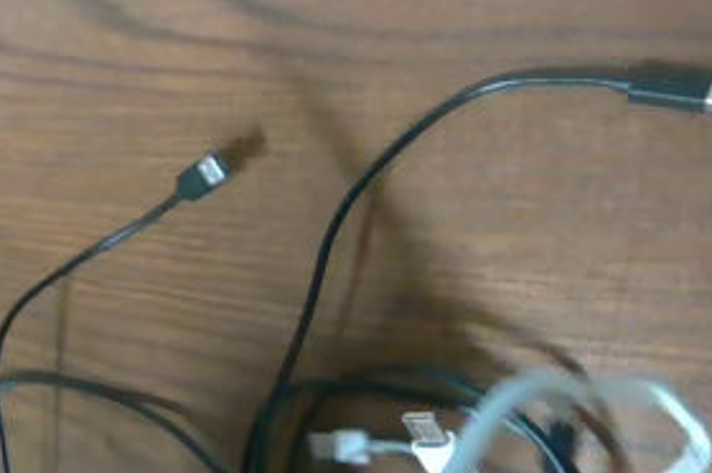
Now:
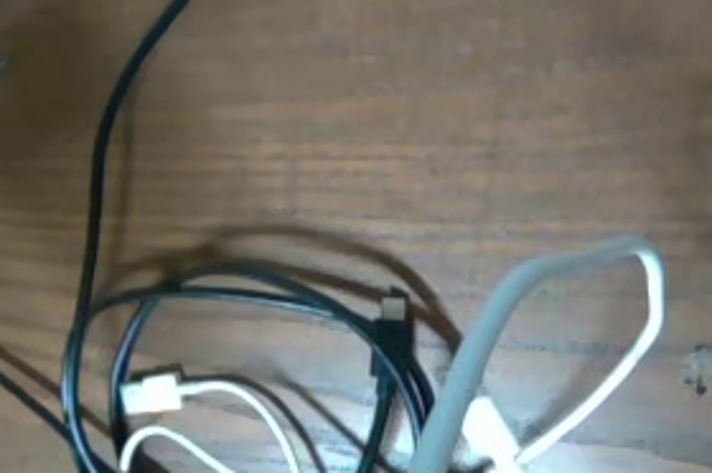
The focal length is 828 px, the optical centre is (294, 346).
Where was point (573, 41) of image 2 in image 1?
[695, 207]
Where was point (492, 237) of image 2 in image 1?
[615, 354]
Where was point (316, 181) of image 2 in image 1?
[470, 295]
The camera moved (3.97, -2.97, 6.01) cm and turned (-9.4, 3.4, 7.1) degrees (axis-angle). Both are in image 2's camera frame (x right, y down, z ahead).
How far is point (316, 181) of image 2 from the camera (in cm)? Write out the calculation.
In image 1: (470, 295)
Lens distortion: small
Without the rotation = (470, 295) rotated by (9.4, -3.4, -7.1) degrees = (407, 139)
Disparity in x = 407 − 316 = 91 px
Pixels from centre = 407 − 294 = 113 px
Depth = (focal length × move right − pixels from centre × move ahead) / disparity = (828 × 3.97 − 113 × 6.01) / 91 = (3287.16 − 679.13) / 91 = 2608.03 / 91 = 28.7 cm
